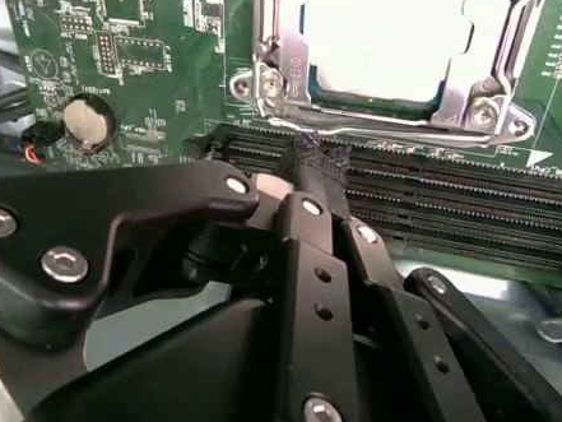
The extra depth of the spot at x=554, y=295 over the cpu cover at x=277, y=18 is 34 mm.
The actual distance between the cpu cover at x=277, y=18 and the spot at x=473, y=357 is close to 114 mm.
The range from the camera to the spot at x=270, y=58 is 169 mm.
From the camera's viewpoint, the closer of the spot at x=473, y=357 and the spot at x=259, y=184 is the spot at x=473, y=357.
